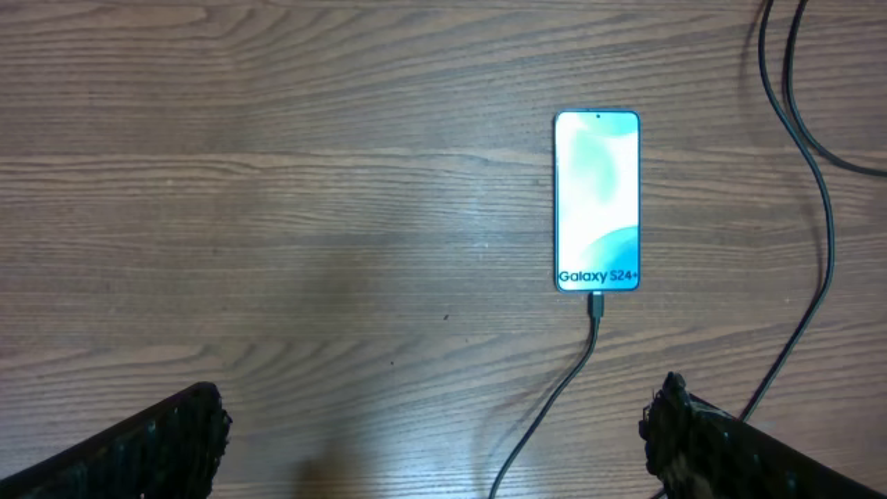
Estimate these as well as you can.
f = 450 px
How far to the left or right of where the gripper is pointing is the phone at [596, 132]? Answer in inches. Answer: right 5.2 in
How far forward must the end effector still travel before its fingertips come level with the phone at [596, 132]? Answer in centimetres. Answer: 32.6 cm
